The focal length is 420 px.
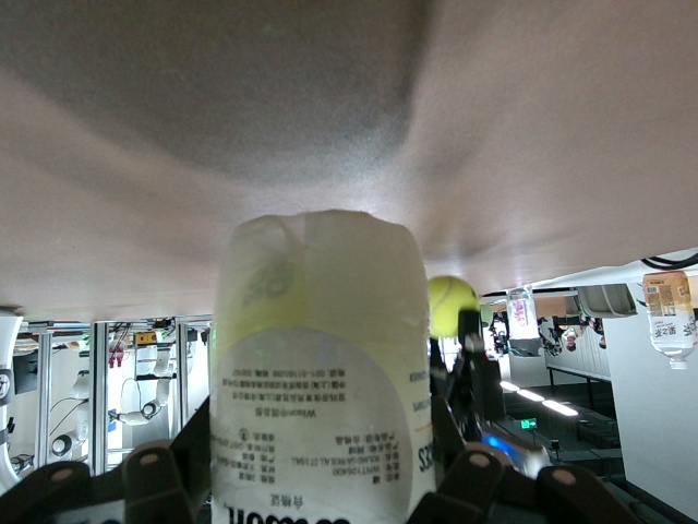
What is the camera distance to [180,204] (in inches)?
7.64

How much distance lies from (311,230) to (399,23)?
54mm

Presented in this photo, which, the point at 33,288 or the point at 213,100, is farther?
the point at 33,288

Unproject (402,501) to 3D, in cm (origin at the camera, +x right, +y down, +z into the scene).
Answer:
(1.3, 6.2, 11.1)

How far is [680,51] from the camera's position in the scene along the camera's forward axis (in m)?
0.10

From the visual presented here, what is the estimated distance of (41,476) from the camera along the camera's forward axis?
10.1cm

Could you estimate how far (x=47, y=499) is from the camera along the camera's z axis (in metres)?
0.09

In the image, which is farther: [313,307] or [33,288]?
[33,288]

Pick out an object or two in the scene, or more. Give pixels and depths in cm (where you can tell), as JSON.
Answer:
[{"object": "tennis ball", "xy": [450, 304]}, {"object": "can", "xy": [321, 381], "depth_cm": 10.9}]

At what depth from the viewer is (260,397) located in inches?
4.35

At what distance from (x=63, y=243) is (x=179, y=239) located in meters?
0.07

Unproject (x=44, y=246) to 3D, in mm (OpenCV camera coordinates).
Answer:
(-190, -13, 258)

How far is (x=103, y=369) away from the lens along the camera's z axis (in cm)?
159.3

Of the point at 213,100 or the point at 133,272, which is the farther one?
the point at 133,272

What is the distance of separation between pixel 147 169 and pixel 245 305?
7.3 centimetres

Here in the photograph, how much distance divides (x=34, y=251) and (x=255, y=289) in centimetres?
23.7

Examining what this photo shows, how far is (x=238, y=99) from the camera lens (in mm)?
110

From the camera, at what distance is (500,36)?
92 mm
